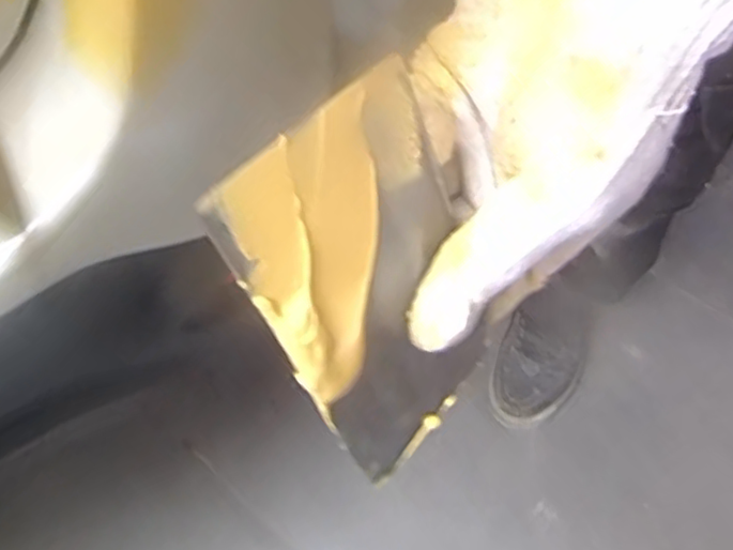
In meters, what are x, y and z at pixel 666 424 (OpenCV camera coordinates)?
(0.437, 0.218, 1.045)

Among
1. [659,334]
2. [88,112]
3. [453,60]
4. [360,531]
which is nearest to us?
[453,60]

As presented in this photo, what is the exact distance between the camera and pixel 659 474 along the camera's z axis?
0.980 meters

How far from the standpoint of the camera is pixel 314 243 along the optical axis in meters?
0.204

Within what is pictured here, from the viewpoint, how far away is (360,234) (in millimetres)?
216

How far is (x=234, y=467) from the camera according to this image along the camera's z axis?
0.963 metres

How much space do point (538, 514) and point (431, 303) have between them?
0.743m

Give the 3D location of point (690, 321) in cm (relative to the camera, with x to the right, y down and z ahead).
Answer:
(52.2, 7.5, 115.4)

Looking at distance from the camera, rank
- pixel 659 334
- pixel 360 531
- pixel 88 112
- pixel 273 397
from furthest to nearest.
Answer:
pixel 659 334 > pixel 273 397 > pixel 360 531 > pixel 88 112

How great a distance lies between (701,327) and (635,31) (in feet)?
3.446

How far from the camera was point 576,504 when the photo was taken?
39.38 inches

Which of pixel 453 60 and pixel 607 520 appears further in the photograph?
pixel 607 520

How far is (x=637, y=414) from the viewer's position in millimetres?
1091

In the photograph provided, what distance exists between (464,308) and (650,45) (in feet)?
0.311

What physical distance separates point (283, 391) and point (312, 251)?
82.3cm

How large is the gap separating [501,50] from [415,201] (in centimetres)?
5.6

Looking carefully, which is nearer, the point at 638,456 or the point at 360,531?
the point at 360,531

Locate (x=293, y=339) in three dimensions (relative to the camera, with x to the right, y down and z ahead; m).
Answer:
(-0.021, 0.019, 0.206)

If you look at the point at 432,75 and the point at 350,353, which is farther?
the point at 432,75

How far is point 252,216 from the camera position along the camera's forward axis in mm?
188

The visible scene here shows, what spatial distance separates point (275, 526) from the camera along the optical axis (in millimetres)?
914

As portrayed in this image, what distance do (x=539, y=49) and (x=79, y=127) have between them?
0.804 ft

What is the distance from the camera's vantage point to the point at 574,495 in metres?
1.018
